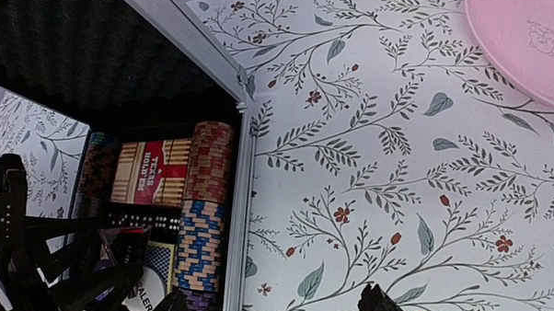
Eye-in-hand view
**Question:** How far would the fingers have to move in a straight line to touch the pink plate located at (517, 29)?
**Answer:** About 348 millimeters.

